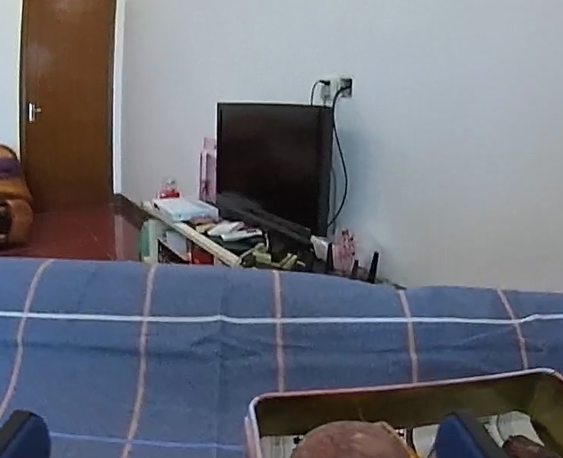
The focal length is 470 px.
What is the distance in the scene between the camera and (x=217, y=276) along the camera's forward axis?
328 mm

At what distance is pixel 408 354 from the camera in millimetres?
297

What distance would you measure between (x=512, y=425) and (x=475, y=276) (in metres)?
1.05

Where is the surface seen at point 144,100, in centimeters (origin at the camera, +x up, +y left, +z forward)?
(104.2, 106.6, 354.1)

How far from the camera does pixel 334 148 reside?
1680 millimetres

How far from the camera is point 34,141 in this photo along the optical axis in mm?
3748

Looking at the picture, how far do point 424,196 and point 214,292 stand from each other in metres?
1.18

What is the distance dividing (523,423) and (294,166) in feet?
4.80

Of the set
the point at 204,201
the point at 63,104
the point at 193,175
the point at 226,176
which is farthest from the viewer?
the point at 63,104

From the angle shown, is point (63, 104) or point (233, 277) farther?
point (63, 104)

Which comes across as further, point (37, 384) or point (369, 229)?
point (369, 229)

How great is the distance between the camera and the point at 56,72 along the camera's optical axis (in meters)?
3.74

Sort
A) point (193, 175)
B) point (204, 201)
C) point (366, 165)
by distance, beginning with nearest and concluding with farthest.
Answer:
point (366, 165) → point (204, 201) → point (193, 175)

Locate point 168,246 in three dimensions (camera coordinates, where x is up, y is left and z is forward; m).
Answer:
(-0.081, 0.552, 2.254)

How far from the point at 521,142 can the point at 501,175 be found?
109mm

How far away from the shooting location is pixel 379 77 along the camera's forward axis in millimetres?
1495

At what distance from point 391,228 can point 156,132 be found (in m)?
2.35

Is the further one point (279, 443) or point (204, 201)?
point (204, 201)

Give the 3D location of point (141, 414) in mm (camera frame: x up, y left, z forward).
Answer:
(-110, 83, 256)

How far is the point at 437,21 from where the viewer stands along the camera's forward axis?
1.26 m

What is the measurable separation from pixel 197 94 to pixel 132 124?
1412mm

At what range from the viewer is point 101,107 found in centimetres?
405.4

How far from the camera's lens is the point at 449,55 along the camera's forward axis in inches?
49.32
